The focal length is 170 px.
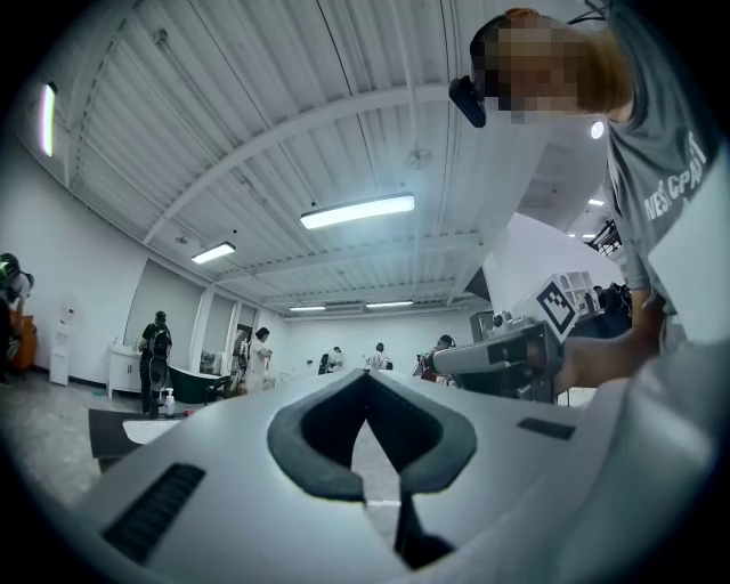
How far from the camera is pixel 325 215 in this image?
1.632 metres

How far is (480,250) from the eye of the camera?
7.572 ft

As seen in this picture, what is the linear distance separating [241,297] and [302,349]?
244.3cm

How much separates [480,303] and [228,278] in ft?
21.965

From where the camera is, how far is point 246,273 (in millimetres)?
3132

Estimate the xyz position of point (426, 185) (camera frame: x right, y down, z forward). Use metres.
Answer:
(0.656, -1.132, 1.633)

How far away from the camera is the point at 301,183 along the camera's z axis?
1.591 m

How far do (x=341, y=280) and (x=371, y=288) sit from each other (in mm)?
828

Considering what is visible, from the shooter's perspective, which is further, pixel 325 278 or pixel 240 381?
pixel 325 278

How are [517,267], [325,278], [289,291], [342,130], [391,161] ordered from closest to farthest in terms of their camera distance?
1. [342,130]
2. [391,161]
3. [517,267]
4. [325,278]
5. [289,291]

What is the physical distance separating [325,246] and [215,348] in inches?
157.48

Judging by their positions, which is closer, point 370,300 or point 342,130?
point 342,130

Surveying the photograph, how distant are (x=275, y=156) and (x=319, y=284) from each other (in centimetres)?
307.2

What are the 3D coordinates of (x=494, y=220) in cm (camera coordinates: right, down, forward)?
(172.8, -93.1, 189.6)

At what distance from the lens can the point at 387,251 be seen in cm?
255.3

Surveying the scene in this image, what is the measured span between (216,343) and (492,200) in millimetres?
6254

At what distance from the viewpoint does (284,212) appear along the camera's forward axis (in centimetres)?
196.1

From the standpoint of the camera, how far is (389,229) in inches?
91.88

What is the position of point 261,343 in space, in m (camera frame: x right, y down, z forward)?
(-1.735, 0.905, 2.576)

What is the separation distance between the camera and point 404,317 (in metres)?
4.893

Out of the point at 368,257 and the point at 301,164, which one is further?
the point at 368,257

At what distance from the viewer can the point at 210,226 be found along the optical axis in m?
2.002

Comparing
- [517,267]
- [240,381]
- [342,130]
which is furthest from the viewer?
[240,381]
